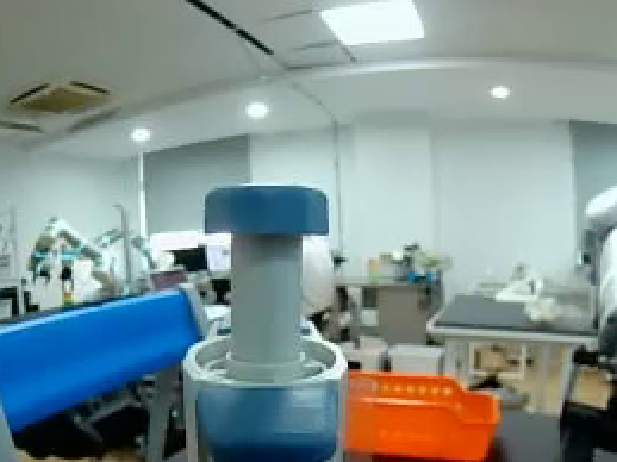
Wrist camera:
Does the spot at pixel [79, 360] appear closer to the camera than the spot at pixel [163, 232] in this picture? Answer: Yes.
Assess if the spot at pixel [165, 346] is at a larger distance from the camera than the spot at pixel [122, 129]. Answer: No.
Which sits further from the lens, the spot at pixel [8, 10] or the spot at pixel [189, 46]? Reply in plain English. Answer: The farther one is the spot at pixel [189, 46].
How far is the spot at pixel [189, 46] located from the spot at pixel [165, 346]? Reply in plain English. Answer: It comes to 354cm.
